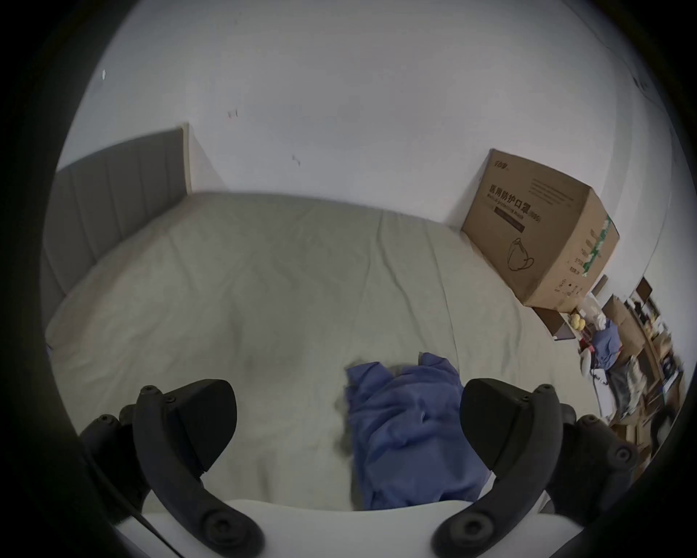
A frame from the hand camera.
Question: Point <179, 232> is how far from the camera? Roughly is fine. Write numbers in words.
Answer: Forty-nine centimetres.

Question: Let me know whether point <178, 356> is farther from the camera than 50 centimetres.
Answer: Nope.

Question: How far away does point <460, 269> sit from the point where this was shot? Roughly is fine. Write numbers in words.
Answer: Sixty-three centimetres.

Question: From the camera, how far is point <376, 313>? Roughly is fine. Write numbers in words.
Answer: Forty centimetres.

